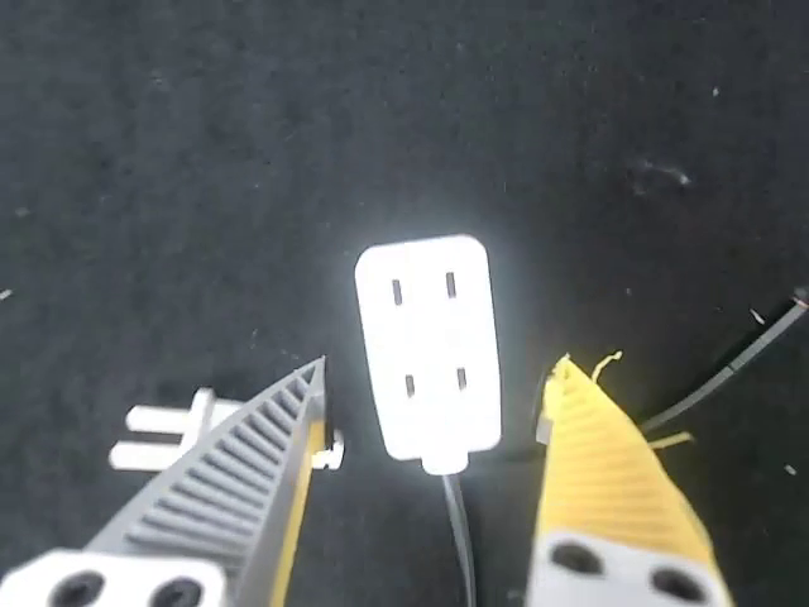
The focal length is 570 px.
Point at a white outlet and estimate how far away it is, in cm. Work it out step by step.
Pixel: (424, 348)
Edge pixels: (417, 241), (448, 474)
Size in the image = √((448 − 417)² + (474 − 241)²) = 235 px
Real size ≈ 5.4 cm
Distance = focal length × real size / size in the image = 570 × 5.4 / 235 = 13.1 cm
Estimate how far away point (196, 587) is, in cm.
7.0
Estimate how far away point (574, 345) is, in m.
0.144
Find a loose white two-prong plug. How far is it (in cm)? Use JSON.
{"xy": [195, 423], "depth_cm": 14.4}
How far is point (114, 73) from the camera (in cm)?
14.1
